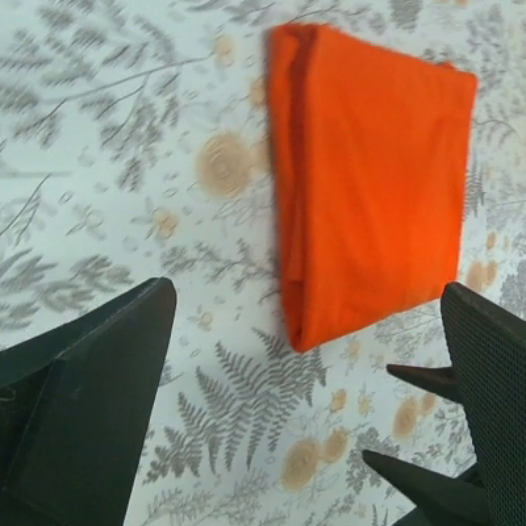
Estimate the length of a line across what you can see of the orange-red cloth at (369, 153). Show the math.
Actual size ≈ 20.6 cm
Edge pixels: (362, 328), (374, 46)
Size in the image = √((374 − 362)² + (328 − 46)²) = 282 px
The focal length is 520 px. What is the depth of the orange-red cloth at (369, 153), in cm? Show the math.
Distance = focal length × actual size / size in the image = 520 × 20.6 / 282 = 38.0 cm
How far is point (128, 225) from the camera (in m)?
0.272
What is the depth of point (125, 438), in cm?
11.5
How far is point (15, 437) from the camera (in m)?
0.072
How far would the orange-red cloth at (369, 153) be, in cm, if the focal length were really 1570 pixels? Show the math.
Distance = focal length × actual size / size in the image = 1570 × 20.6 / 282 = 114.7 cm
